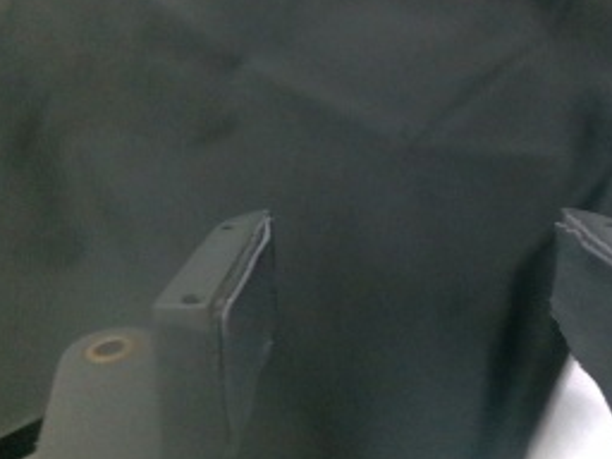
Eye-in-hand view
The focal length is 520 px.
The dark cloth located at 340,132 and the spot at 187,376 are 9.7 centimetres apart.
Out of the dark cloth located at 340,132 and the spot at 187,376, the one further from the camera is the dark cloth located at 340,132.
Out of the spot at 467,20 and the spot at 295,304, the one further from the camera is the spot at 467,20.
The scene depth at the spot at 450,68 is 15.6 centimetres.
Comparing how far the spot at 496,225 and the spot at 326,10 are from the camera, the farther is the spot at 326,10.
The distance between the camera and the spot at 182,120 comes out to 16.6 centimetres.
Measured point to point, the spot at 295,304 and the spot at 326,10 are 10.6 centimetres apart.
